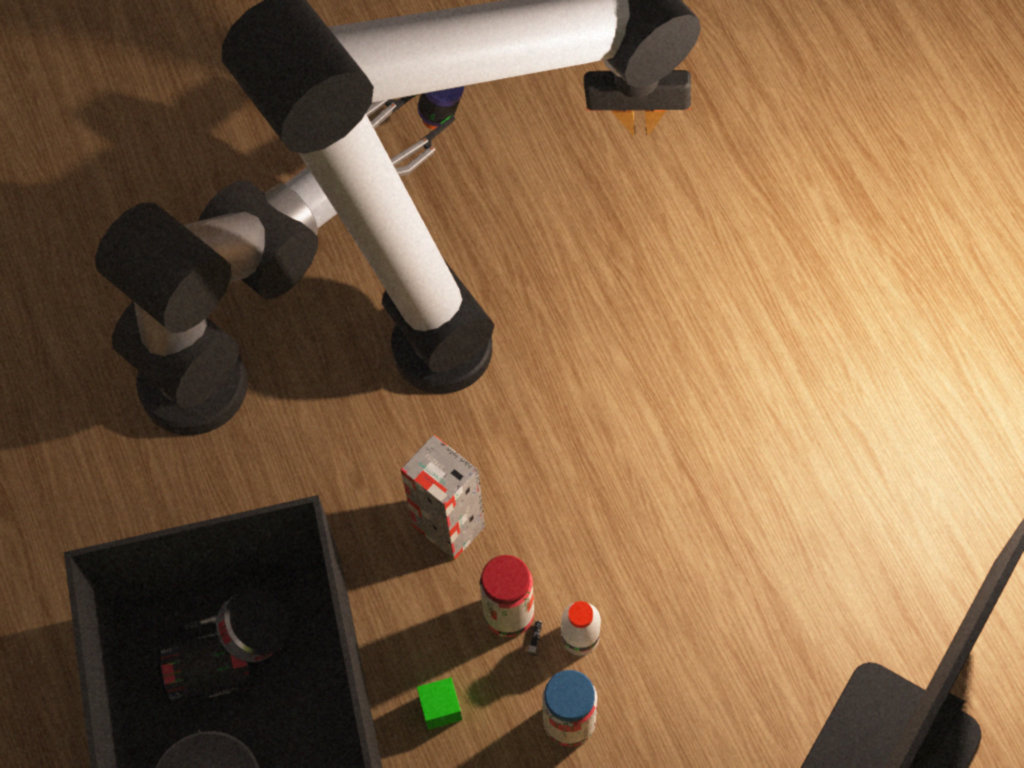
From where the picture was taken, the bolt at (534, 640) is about 214cm away.
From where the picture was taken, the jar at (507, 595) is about 203cm away.
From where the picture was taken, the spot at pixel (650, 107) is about 208cm away.
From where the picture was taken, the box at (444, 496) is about 203cm away.
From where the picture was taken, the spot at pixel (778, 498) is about 222cm away.
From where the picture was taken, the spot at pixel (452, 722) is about 210cm away.
